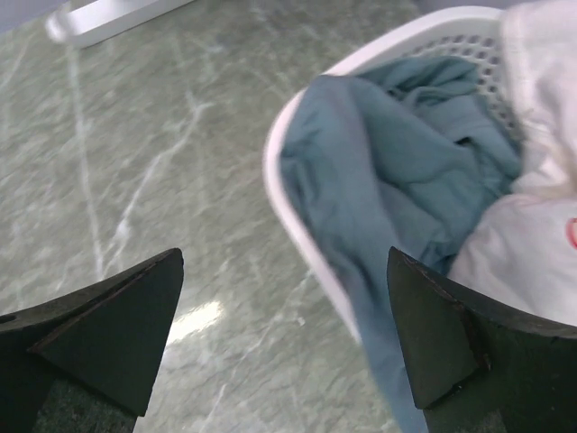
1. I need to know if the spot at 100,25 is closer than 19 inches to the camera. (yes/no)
Yes.
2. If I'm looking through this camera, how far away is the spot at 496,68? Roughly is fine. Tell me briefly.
Seen from the camera, the spot at 496,68 lies at a depth of 28 centimetres.
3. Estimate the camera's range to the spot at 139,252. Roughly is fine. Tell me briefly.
In camera coordinates, the spot at 139,252 has a depth of 33 centimetres.
